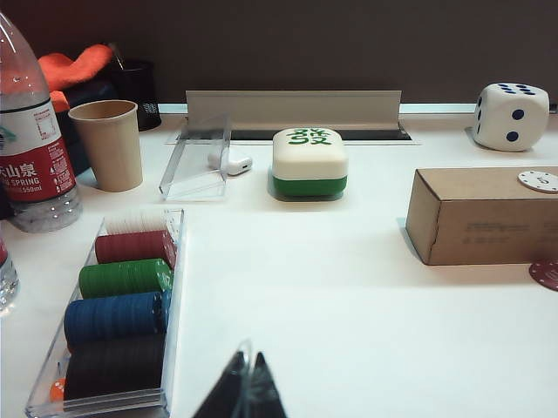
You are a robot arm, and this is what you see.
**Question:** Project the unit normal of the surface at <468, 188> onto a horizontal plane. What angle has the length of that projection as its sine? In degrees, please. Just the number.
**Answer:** 1

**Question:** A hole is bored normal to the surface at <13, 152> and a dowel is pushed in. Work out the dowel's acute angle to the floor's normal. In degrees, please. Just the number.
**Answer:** 89

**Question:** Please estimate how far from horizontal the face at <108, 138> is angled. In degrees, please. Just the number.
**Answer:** 83

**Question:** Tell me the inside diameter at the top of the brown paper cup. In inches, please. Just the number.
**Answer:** 2.4

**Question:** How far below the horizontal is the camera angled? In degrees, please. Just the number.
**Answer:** 31

